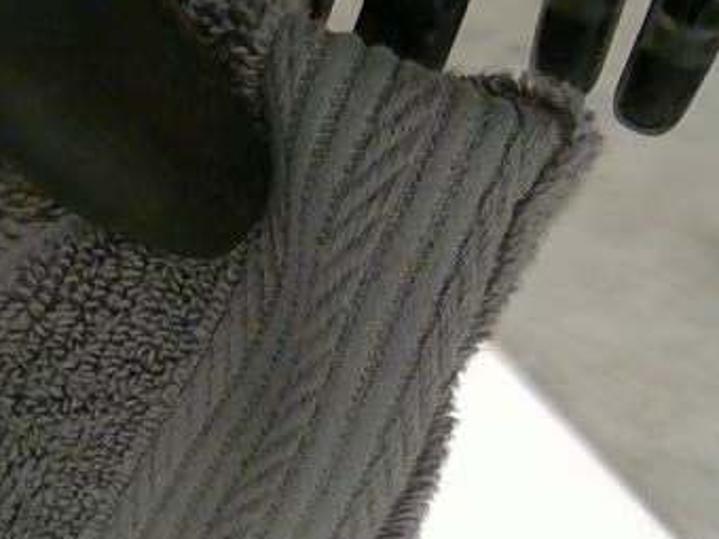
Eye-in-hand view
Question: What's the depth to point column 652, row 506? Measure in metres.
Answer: 0.587 m

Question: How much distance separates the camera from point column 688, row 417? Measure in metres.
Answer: 0.575 m

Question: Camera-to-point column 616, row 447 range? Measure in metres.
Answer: 0.595 m

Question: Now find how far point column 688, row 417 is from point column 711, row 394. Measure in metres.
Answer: 0.022 m

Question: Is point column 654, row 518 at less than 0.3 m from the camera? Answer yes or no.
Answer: no

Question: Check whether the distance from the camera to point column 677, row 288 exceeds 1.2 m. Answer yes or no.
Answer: no

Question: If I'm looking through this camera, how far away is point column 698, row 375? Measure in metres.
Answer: 0.570 m

